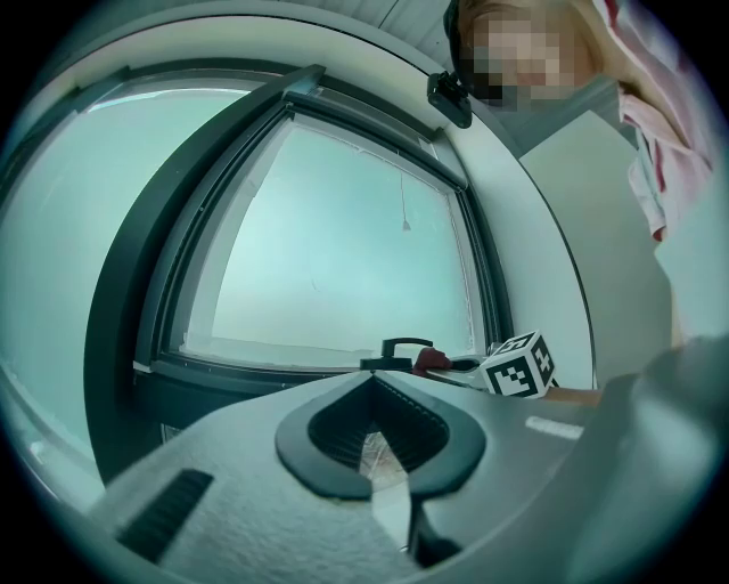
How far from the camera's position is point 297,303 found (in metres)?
0.320

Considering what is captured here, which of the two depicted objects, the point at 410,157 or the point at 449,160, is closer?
the point at 410,157

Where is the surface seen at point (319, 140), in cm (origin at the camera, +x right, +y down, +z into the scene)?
(-16.6, -51.2, 46.8)

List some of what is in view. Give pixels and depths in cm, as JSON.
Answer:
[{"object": "cloth", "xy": [433, 361], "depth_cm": 28.3}]

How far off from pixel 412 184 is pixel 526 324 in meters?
0.675

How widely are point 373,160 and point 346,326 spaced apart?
0.607m

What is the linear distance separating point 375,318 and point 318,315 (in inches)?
5.07

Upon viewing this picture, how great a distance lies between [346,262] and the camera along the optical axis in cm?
39.3

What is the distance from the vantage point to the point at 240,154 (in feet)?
0.867

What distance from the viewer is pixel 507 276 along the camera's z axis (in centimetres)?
53.5

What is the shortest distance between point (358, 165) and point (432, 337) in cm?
59.6

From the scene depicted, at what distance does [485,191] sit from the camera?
2.077 feet

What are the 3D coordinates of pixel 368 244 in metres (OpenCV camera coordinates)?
(0.001, -0.118, 0.437)

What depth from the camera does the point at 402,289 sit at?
1.472ft

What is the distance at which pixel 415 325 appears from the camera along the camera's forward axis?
43.6 cm

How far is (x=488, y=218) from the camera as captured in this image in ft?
2.033

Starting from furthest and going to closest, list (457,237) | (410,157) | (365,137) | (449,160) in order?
(449,160), (457,237), (410,157), (365,137)

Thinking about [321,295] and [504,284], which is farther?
[504,284]
